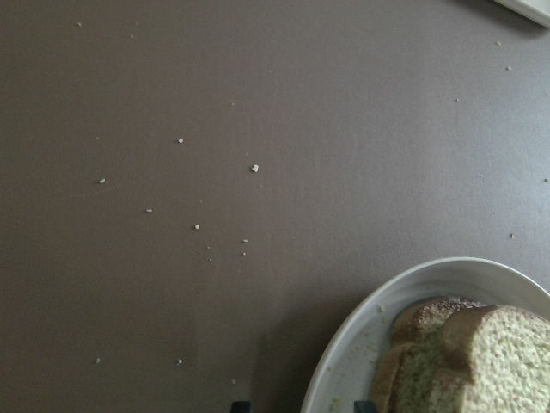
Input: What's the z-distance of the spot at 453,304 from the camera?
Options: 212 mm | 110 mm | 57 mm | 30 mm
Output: 212 mm
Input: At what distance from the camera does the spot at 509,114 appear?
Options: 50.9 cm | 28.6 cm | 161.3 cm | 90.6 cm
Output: 28.6 cm
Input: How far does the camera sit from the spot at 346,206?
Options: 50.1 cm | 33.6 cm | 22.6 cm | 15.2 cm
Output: 22.6 cm
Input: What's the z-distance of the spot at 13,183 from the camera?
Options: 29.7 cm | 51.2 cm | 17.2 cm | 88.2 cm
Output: 17.2 cm
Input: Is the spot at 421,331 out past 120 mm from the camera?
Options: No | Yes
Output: Yes
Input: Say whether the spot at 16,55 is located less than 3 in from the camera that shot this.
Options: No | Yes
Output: No
